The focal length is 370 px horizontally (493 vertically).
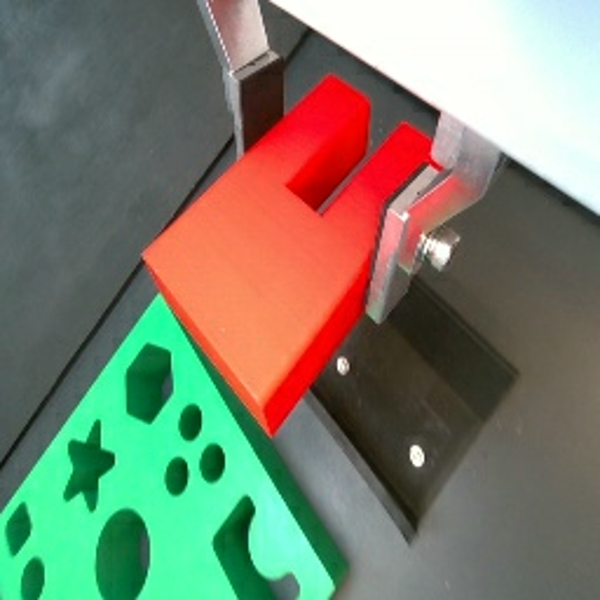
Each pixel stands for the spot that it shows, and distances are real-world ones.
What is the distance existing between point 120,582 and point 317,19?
34.2cm

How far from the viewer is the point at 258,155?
153 millimetres

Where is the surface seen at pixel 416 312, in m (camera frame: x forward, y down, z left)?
(0.279, 0.006, -0.094)

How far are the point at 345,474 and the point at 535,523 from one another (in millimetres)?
130

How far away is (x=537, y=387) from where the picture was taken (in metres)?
0.262

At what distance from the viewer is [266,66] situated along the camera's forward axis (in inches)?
5.72

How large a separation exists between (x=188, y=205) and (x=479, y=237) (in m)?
0.294

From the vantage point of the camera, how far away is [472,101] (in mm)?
68

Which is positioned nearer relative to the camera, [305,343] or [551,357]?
[305,343]

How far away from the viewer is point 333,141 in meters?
0.159

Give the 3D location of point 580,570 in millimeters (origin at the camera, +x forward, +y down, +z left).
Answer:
(231, 127, -182)

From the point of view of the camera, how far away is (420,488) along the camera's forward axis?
265 millimetres

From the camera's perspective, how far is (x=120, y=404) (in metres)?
0.316

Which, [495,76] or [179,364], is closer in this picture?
[495,76]

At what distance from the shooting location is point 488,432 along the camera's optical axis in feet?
0.871

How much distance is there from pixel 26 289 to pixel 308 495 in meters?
0.327

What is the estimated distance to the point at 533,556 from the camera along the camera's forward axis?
0.240 metres

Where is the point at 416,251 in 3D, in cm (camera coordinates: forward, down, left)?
(11.6, -1.2, -3.9)

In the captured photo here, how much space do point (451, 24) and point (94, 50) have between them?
39.2 cm

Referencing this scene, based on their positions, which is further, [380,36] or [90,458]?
[90,458]

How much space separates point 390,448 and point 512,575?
0.316 feet

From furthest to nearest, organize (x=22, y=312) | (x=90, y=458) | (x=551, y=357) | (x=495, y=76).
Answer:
1. (x=22, y=312)
2. (x=90, y=458)
3. (x=551, y=357)
4. (x=495, y=76)

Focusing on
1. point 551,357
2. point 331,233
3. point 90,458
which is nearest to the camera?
point 331,233
